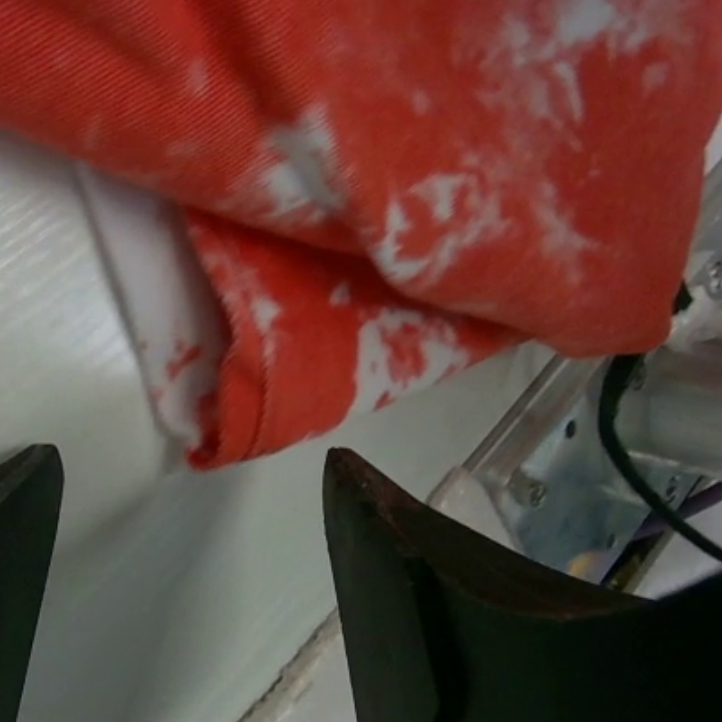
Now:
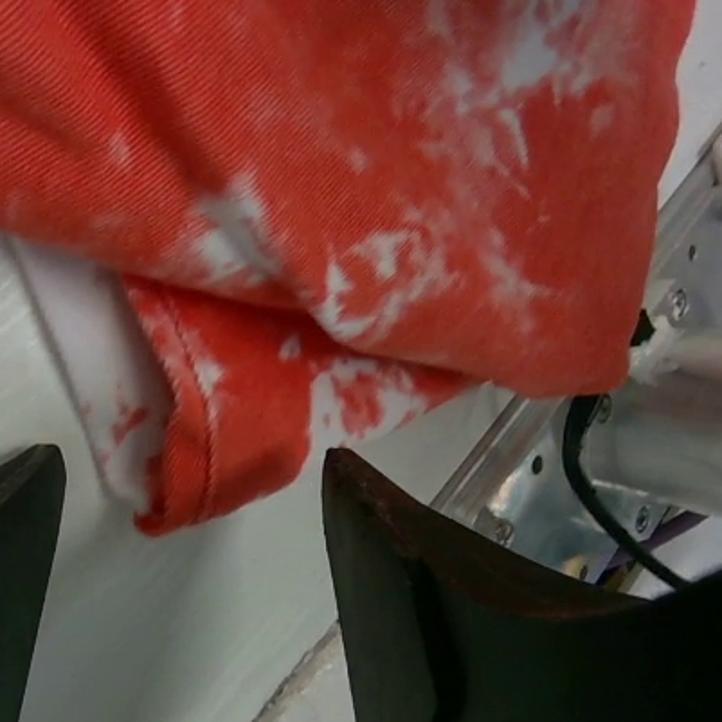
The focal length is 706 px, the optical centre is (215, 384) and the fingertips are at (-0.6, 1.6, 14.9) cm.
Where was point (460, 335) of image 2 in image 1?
[509, 284]
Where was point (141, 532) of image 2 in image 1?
[192, 467]
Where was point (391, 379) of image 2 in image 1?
[435, 331]
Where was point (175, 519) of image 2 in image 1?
[228, 453]
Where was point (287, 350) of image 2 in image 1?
[337, 296]
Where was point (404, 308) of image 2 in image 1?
[457, 252]
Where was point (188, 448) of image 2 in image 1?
[244, 383]
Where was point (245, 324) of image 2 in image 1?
[298, 269]
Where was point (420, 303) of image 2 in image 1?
[473, 248]
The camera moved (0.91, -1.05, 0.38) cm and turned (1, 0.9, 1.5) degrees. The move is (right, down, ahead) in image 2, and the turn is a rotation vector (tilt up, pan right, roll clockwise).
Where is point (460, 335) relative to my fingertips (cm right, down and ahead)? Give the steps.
In image 1: (509, 284)
Lens distortion: small
With the camera's turn undone = (509, 284) rotated by (-1, -0.9, -1.5) degrees = (493, 290)
Disparity in y = 290 − 335 = -45 px
Pixels from centre = 290 − 384 = -94 px
Depth = (focal length × move down − pixels from centre × move ahead) / disparity = (706 × (-1.05) − (-94) × 0.38) / (-45) = (-741.3 − (-35.72)) / (-45) = -705.58 / (-45) = 15.7 cm
Right of the camera = (x − centre x) × depth / focal length = (460 − 215) × 15.7 / 706 = 5.4 cm
Down from the camera = (y − centre y) × depth / focal length = (335 − 384) × 15.7 / 706 = -1.1 cm
From the fingertips = (right, down, depth) − fingertips = (5.4, -1.1, 15.7) − (-0.6, 1.6, 14.9) = (6.0, -2.7, 0.8) cm
Would the fingertips close on that exact spot? no
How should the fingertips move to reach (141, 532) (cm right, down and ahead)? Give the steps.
In image 1: (192, 467)
Lens distortion: small
With the camera's turn undone = (192, 467) rotated by (-1, -0.9, -1.5) degrees = (183, 480)
Disparity in y = 480 − 532 = -52 px
Pixels from centre = 480 − 384 = 96 px
Depth = (focal length × move down − pixels from centre × move ahead) / disparity = (706 × (-1.05) − 96 × 0.38) / (-52) = (-741.3 − 36.48) / (-52) = -777.78 / (-52) = 15.0 cm
Right of the camera = (x − centre x) × depth / focal length = (141 − 215) × 15.0 / 706 = -1.6 cm
Down from the camera = (y − centre y) × depth / focal length = (532 − 384) × 15.0 / 706 = 3.1 cm
From the fingertips = (right, down, depth) − fingertips = (-1.6, 3.1, 15.0) − (-0.6, 1.6, 14.9) = (-1.0, 1.5, 0.1) cm
Would the fingertips close on that exact spot? yes
